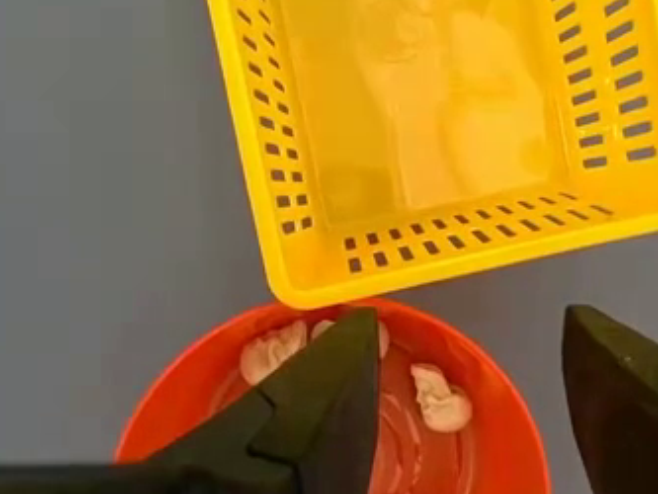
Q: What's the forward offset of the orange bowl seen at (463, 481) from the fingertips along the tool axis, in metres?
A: Roughly 0.072 m ahead of the tips.
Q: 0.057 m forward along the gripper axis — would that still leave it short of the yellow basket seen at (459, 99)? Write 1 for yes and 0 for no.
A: 1
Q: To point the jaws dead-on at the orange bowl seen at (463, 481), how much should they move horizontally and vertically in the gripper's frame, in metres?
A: The gripper should go 0.006 m right and 0.092 m down.
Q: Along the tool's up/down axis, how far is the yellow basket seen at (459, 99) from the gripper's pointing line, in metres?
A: Jog 0.023 m up.
